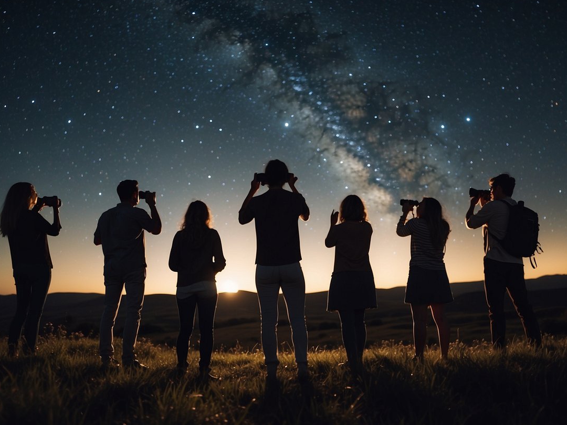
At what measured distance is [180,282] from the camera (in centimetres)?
482

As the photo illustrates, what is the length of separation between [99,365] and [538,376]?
459cm

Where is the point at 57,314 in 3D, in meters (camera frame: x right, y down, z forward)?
(-27.53, 12.45, 49.58)

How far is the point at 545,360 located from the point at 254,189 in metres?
3.61

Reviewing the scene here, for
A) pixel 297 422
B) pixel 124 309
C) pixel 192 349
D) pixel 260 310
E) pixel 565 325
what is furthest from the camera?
pixel 565 325

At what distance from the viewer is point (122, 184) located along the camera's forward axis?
5.14 m

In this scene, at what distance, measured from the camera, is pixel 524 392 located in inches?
140

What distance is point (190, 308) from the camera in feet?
15.6

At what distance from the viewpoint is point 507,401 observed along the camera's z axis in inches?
136

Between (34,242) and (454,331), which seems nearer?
(34,242)

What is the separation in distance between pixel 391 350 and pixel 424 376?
3.00 meters

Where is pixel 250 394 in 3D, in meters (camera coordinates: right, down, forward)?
(-0.29, 1.58, 3.55)

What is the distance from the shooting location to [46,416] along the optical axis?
2633 mm

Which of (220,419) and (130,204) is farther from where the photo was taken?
(130,204)

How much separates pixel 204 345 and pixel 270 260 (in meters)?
1.42

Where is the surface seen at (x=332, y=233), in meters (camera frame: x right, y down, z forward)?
(0.59, 0.25, 4.98)

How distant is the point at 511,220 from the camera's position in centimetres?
531

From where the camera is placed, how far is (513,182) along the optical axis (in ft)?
18.0

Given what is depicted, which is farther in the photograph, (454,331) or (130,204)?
(454,331)

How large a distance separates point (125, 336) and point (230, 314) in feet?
166

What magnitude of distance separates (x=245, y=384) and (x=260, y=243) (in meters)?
1.38

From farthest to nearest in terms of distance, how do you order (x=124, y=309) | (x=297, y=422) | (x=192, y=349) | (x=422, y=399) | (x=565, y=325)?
1. (x=565, y=325)
2. (x=192, y=349)
3. (x=124, y=309)
4. (x=422, y=399)
5. (x=297, y=422)

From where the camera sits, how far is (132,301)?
4898 mm
